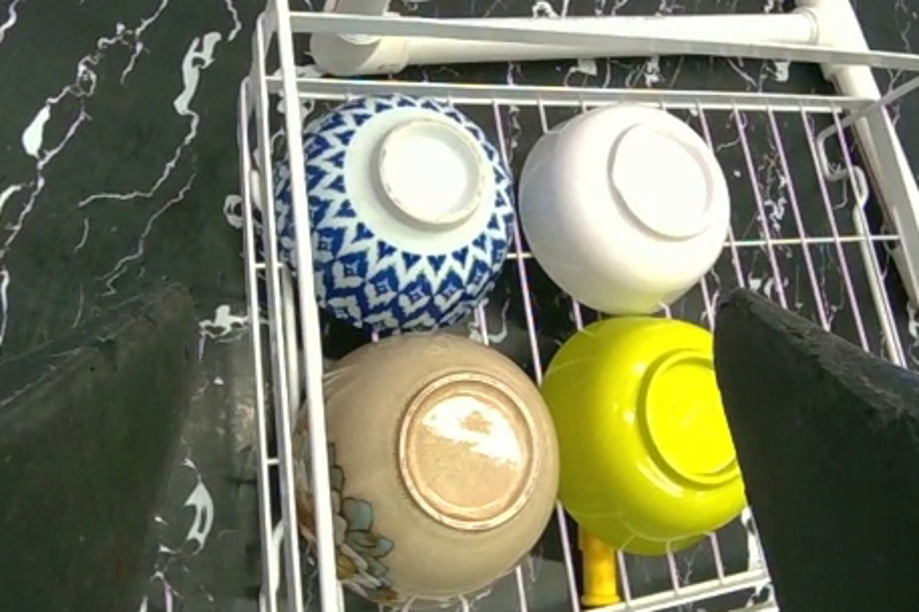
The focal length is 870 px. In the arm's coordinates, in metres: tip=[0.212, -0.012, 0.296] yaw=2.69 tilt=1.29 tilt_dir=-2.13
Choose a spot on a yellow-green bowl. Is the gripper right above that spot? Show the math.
Yellow-green bowl: pixel (650, 482)
Spot straight below the gripper: (229, 465)
Error right in the image ~ 0.162 m
Error up in the image ~ -0.008 m
Image right, in the arm's axes = (cos(yaw), sin(yaw)) = (cos(2.69), sin(2.69)) = (-0.900, 0.436)
Image up, in the arm's axes = (-sin(yaw), cos(yaw)) = (-0.436, -0.900)
Move = error right * image right + error up * image up = 0.162 * (-0.900, 0.436) + (-0.008) * (-0.436, -0.900) = (-0.142, 0.078) m
New position = tip + move = (0.212, -0.012) + (-0.142, 0.078) = (0.070, 0.066) m
Length of the move = sqrt((-0.142)**2 + 0.078**2) = 0.162 m
Lined up (within 0.02 m)? 0.162 >= 0.02, so no
